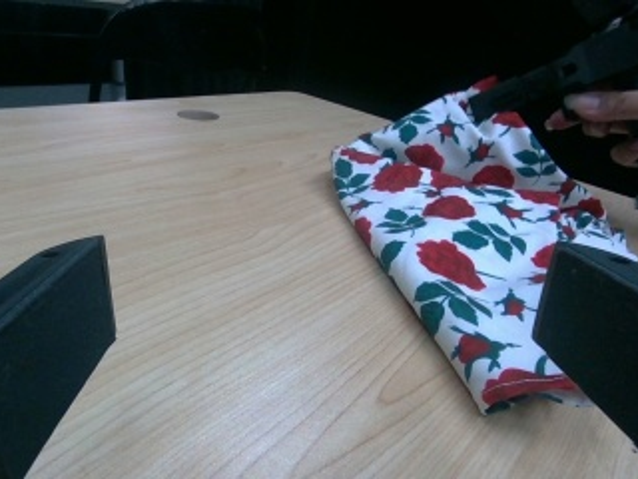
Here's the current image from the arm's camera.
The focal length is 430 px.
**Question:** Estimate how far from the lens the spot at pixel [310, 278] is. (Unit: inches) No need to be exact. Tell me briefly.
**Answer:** The camera sees the spot at pixel [310, 278] at a depth of 9 inches.

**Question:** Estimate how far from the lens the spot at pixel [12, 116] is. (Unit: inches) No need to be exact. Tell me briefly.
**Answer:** The camera sees the spot at pixel [12, 116] at a depth of 16 inches.

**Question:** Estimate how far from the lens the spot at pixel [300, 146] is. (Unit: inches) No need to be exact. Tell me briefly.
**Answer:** The camera sees the spot at pixel [300, 146] at a depth of 18 inches.

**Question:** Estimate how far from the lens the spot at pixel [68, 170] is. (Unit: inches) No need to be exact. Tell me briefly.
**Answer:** The camera sees the spot at pixel [68, 170] at a depth of 12 inches.

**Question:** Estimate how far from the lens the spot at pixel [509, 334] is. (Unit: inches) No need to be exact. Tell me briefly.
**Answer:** The camera sees the spot at pixel [509, 334] at a depth of 7 inches.

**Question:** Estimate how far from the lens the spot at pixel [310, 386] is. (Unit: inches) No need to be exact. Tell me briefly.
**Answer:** The camera sees the spot at pixel [310, 386] at a depth of 7 inches.

